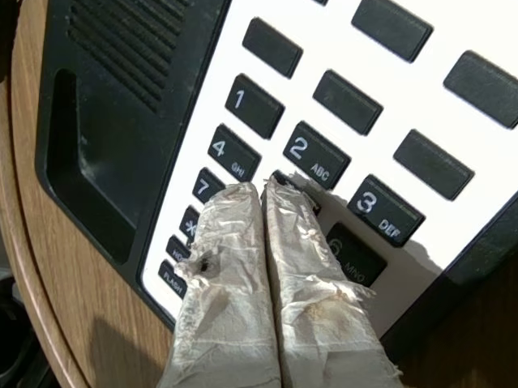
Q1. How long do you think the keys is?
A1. Probably 1.5 cm.

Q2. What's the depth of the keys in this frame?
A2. 11.7 cm.

